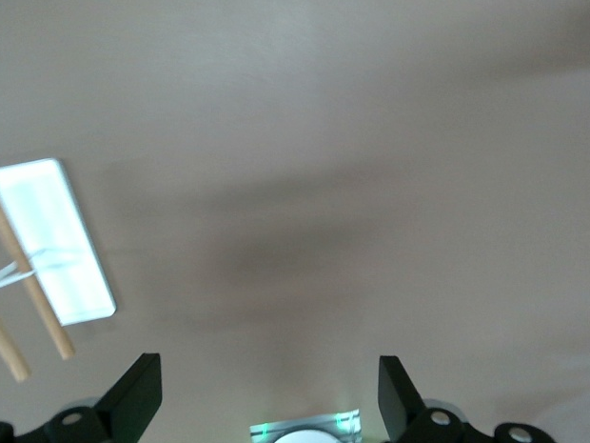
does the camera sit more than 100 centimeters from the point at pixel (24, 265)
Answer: no
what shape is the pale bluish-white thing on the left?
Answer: it looks like a flat rectangle with rounded corners, cut off by the edge of the photo.
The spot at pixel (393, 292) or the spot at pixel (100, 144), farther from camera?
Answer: the spot at pixel (393, 292)
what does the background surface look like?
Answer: it's a plain, smooth greyish-beige surface with soft shadows on it.
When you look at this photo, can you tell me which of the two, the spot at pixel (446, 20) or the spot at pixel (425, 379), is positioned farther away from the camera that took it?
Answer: the spot at pixel (425, 379)
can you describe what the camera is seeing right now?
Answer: the view is mostly a plain greyish-beige surface with some soft, blurry shadows. two black gripper fingers come in from the bottom corners, with a partly visible object with a white rounded part between them at the bottom edge. on the left there's a pale, glowing-looking panel with rounded corners and a couple of light wooden rods by it.
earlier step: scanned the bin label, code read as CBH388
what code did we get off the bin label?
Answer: the bin label code was CBH388.
